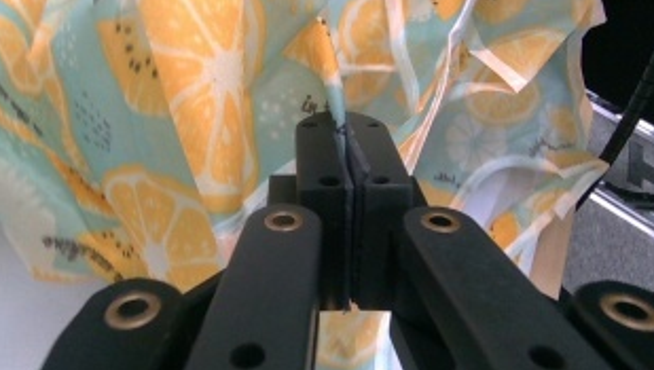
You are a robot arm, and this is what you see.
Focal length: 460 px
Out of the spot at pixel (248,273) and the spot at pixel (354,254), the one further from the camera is the spot at pixel (354,254).
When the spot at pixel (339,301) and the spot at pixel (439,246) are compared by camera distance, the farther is the spot at pixel (339,301).
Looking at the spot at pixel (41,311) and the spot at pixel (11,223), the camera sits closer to the spot at pixel (11,223).
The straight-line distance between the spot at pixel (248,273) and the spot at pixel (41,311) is 185 mm.
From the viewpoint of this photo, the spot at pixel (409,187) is 86 mm away.
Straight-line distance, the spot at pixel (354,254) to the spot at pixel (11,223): 97 mm.
